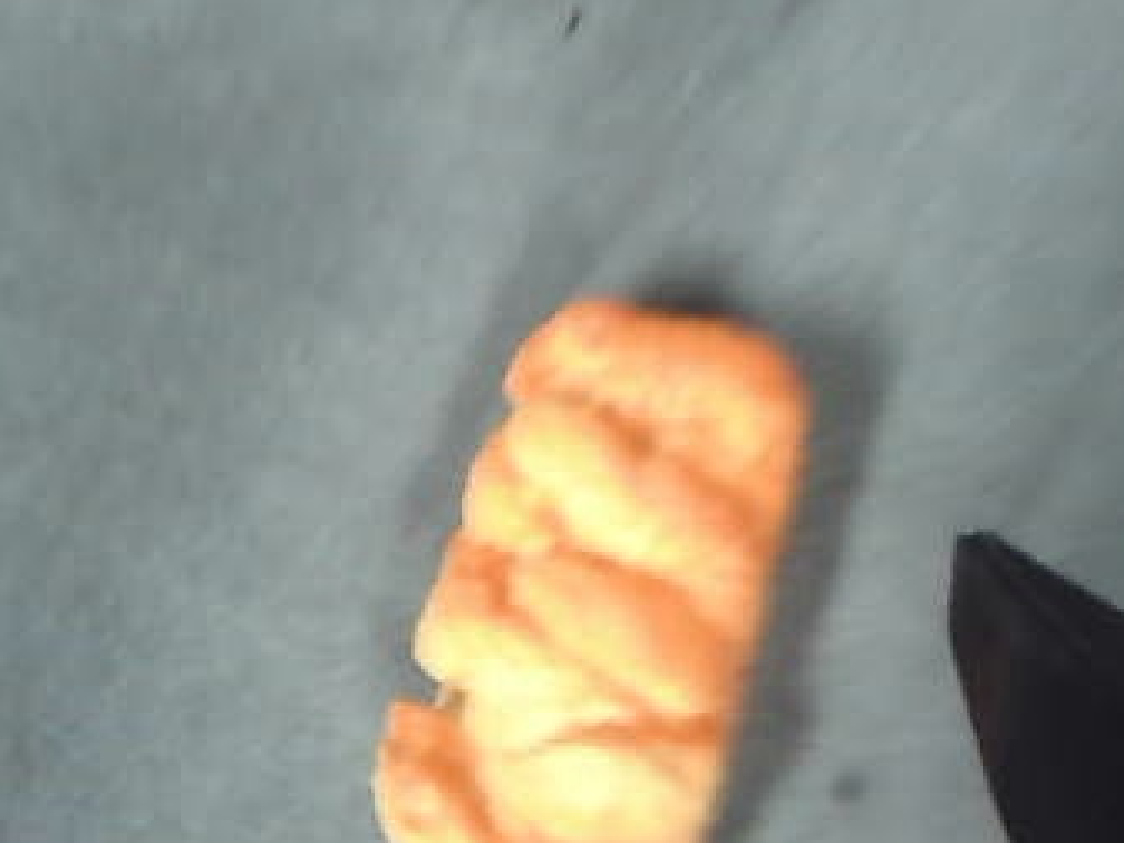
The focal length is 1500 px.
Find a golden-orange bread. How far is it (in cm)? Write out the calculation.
Position in the image: (590, 630)
Edges: (440, 578), (752, 657)
Size in pixels = sqrt((752 - 440)^2 + (657 - 578)^2) = 322 px
Physical size: about 5.6 cm
Distance = focal length * physical size / size in pixels = 1500 * 5.6 / 322 = 26.1 cm
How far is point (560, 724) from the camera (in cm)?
25.1
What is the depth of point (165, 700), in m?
0.312
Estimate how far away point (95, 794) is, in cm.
31.0
